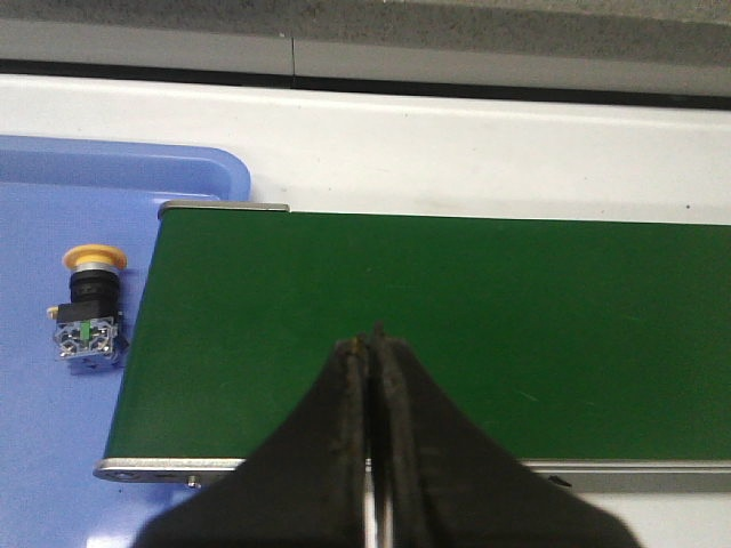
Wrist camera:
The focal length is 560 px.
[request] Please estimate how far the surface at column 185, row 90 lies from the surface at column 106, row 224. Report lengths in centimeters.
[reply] Approx. 15.1 centimetres
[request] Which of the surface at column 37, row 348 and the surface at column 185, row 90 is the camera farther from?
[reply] The surface at column 185, row 90
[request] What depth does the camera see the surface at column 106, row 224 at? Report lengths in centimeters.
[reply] Approx. 40.9 centimetres
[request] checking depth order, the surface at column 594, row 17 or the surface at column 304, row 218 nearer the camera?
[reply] The surface at column 304, row 218
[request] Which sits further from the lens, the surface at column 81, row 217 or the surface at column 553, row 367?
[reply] The surface at column 81, row 217
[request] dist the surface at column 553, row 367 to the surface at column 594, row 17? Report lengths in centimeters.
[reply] Approx. 29.2 centimetres
